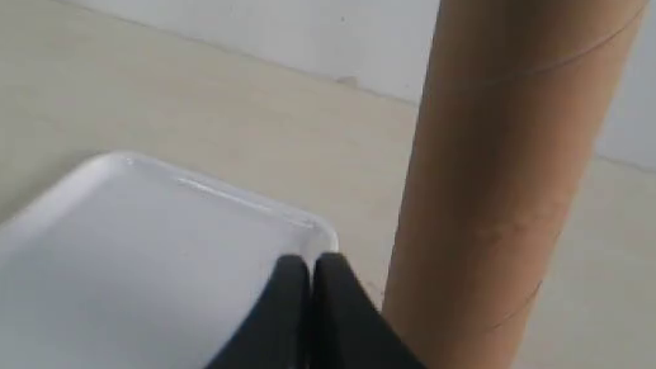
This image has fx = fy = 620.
What is the projected distance from the fingertips to the white tray at (105, 287) along the approach direction? Give it in meters. 0.211 m.
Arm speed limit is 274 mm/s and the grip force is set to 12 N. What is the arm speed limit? The arm speed limit is 274 mm/s.
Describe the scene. A white tray with rounded corners lies on a tan surface at the left, and a tall brown cylinder that looks like cardboard stands at the right. Dark gripper tips show at the bottom centre. A pale wall is in the background, and the picture is slightly blurry.
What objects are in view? A tray, a brown cylinder and dark gripper tips
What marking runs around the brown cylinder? Thin curved seam lines
how far do my fingers have to go to hit the empty cardboard tube at (523, 108), each way
Give it in meters. Right by 0.052 m; up by 0.024 m; forward by 0.045 m.
Lateral offset, tool tip to the white tray at (105, 287)? Give it in meters. Left by 0.120 m.
